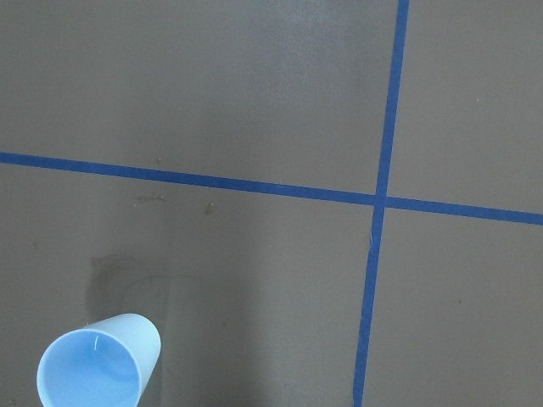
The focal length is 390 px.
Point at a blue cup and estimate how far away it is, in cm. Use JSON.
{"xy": [98, 365], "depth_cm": 33.9}
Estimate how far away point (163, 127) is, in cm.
36.2
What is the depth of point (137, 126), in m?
0.363
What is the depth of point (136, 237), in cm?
36.2
